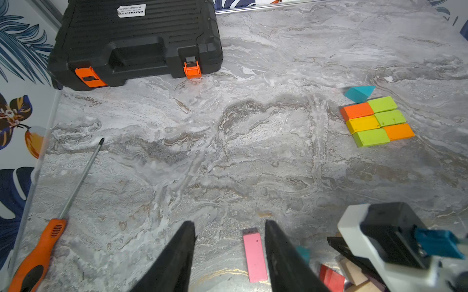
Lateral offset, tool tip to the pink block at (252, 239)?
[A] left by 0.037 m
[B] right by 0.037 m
B

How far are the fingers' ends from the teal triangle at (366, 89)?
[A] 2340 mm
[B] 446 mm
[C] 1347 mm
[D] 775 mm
B

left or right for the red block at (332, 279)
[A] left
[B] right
B

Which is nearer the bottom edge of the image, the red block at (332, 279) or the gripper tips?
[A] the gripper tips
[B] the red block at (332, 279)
B

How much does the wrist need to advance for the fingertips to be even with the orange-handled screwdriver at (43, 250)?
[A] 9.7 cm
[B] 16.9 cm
A

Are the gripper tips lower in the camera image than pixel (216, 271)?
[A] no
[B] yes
A

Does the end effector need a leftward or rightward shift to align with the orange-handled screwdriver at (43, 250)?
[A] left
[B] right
A

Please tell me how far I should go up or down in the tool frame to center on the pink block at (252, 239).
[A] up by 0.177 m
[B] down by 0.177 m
B

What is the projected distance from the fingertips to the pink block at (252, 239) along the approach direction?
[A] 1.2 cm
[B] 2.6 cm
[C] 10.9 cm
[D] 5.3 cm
C

